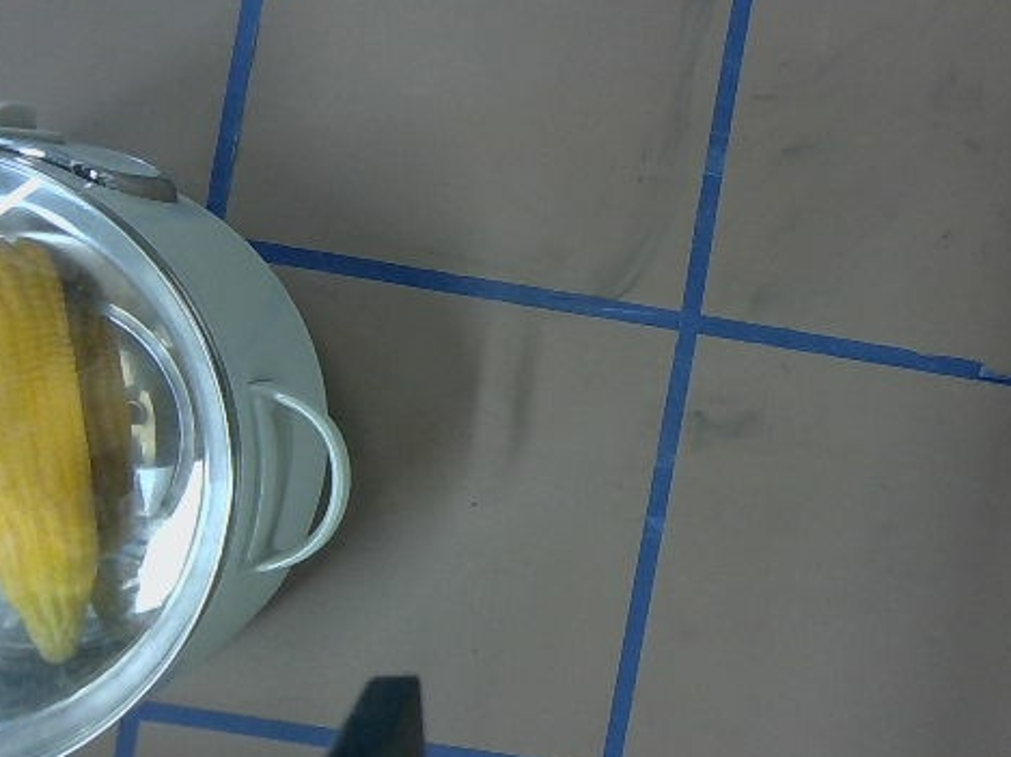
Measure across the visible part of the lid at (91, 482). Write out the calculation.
True size ~ 21.2 cm
Opposite edges: (91, 175), (91, 736)
Size in the image = 736 - 175 = 561 px
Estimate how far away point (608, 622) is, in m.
0.510
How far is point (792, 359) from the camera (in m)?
0.511
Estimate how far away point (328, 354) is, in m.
0.501
